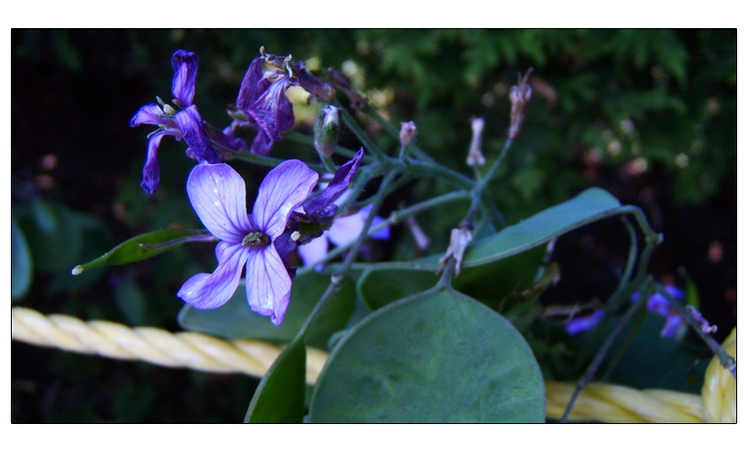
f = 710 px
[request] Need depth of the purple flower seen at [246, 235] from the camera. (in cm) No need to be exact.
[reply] About 12 cm
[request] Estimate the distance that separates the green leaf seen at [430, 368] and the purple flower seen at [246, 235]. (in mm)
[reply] About 38 mm
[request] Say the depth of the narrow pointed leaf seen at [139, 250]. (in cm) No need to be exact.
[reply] About 11 cm
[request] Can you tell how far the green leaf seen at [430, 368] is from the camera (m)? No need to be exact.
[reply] About 0.12 m
